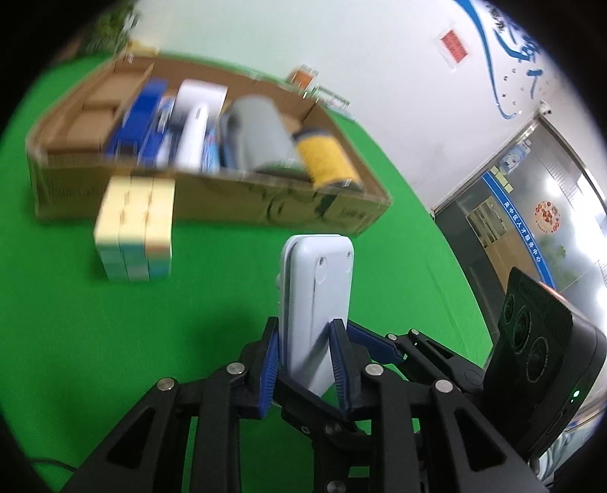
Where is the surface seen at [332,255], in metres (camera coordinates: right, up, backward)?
(0.014, 0.003, -0.114)

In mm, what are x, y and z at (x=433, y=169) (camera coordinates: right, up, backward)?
(1039, 742, -1566)

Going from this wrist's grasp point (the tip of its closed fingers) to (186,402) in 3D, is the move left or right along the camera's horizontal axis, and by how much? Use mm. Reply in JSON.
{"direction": "left", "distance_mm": 40}

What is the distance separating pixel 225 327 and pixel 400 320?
9.54 inches

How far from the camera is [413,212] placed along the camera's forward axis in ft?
1.924

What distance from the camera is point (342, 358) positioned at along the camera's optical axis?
8.6 cm

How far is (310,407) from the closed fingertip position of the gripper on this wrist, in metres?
0.052

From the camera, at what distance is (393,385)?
6.7cm

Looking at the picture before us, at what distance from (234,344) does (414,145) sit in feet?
5.266

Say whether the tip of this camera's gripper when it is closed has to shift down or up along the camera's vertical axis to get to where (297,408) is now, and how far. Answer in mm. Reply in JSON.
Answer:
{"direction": "down", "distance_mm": 31}

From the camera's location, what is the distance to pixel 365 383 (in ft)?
0.240

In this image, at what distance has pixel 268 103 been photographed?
0.831 feet

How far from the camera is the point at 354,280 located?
0.982ft

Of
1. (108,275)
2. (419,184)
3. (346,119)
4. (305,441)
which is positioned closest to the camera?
(108,275)

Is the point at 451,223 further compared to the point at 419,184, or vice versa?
the point at 451,223

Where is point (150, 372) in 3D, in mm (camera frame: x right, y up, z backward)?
(-111, -80, -129)

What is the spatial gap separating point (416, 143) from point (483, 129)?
0.728m

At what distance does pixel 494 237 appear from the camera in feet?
5.593

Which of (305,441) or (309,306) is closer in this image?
(309,306)

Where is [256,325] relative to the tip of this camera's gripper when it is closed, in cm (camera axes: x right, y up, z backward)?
(-4.2, -2.1, -6.7)

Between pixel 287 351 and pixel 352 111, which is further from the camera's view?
pixel 352 111

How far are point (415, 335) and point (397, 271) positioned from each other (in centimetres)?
23.0

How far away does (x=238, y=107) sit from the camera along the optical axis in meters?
0.246

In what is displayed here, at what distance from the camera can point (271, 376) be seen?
0.090 meters

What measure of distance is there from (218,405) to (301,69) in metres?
1.027

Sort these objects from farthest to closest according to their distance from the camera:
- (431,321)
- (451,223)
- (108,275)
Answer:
(451,223)
(431,321)
(108,275)

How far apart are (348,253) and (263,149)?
0.488 ft
